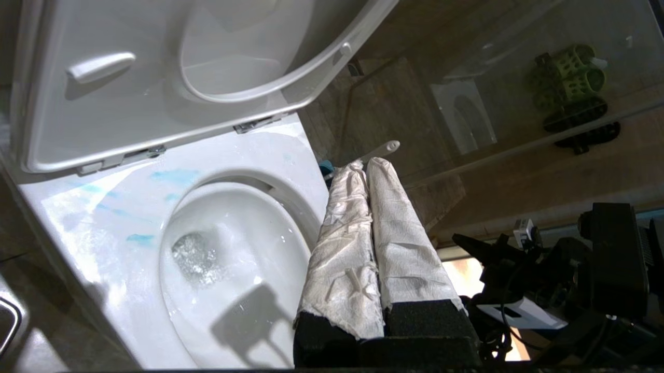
Query: I want the one farther from the camera, the spot at (x=67, y=112) or the spot at (x=501, y=298).
Options: the spot at (x=501, y=298) | the spot at (x=67, y=112)
Result: the spot at (x=501, y=298)
Query: The spot at (x=565, y=249) is further than the spot at (x=190, y=121) by how much?
Options: 161 millimeters | 75 millimeters | 35 millimeters
Result: 161 millimeters
Query: need distance the spot at (x=509, y=314) to the spot at (x=190, y=121)
Options: 640 millimeters | 441 millimeters
Result: 640 millimeters
Query: is the spot at (x=509, y=314) further away than 2000 millimeters from cam
Options: Yes | No
Result: No
Query: What's the depth to the spot at (x=550, y=316)?
Options: 1025 millimeters | 589 millimeters
Result: 589 millimeters
